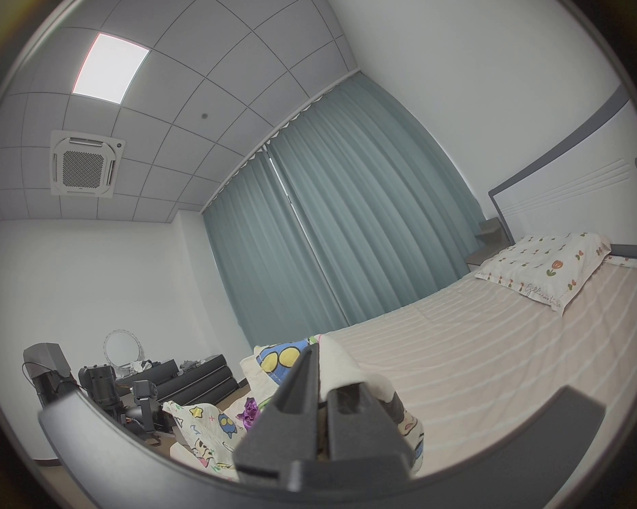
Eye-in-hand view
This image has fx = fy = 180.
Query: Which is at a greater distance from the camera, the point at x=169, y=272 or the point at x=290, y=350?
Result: the point at x=169, y=272
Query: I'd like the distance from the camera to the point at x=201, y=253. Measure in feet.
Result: approximately 8.1 ft
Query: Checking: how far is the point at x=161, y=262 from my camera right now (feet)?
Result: approximately 7.1 ft
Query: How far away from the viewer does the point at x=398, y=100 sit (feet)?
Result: approximately 4.5 ft
